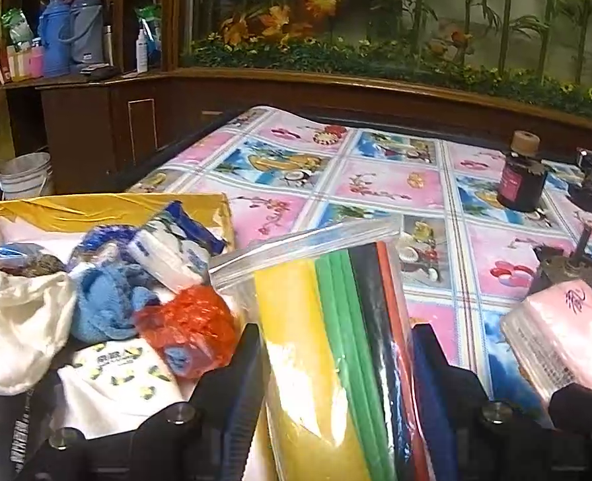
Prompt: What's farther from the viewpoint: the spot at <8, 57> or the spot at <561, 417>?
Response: spot at <8, 57>

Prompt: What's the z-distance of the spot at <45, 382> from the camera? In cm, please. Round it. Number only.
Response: 17

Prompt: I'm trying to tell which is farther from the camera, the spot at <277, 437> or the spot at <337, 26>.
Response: spot at <337, 26>

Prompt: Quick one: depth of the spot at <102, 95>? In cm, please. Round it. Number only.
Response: 135

